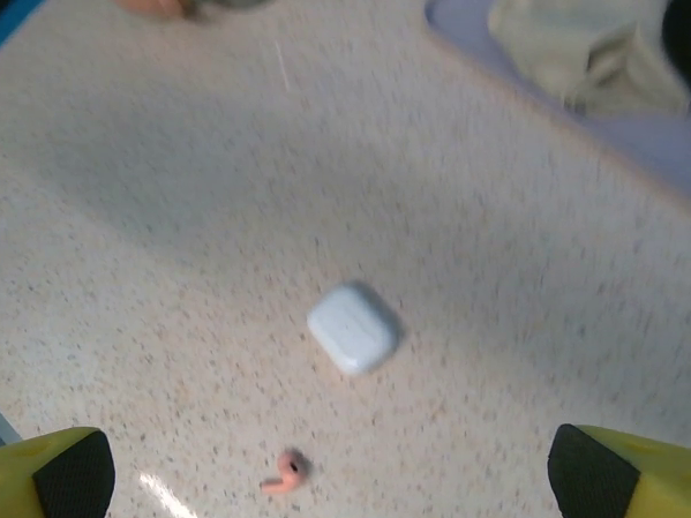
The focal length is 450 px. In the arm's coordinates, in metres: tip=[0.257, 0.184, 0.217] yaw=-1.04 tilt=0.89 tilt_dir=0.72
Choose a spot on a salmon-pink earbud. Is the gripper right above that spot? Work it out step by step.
Salmon-pink earbud: at (292, 464)
Spot straight below the gripper: (403, 468)
Gap right in the image: about -0.069 m
Gap up in the image: about 0.003 m
Image right, in the arm's axes = (cos(yaw), sin(yaw)) = (cos(-1.04), sin(-1.04)) = (0.506, -0.862)
Image up, in the arm's axes = (-sin(yaw), cos(yaw)) = (0.862, 0.506)
Move = gap right * image right + gap up * image up = -0.069 * (0.506, -0.862) + 0.003 * (0.862, 0.506) = (-0.032, 0.061) m
New position = tip + move = (0.257, 0.184) + (-0.032, 0.061) = (0.225, 0.245) m
Length of the move = sqrt((-0.032)^2 + 0.061^2) = 0.069 m
Lined up (within 0.02 m)? 0.069 >= 0.02, so no
